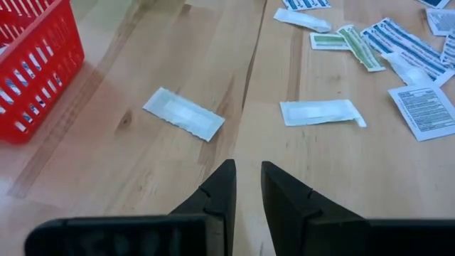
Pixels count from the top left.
**Work out how far the gripper fingertips are from the white oblong packet at (294,18). A rough figure will do.**
203 millimeters.

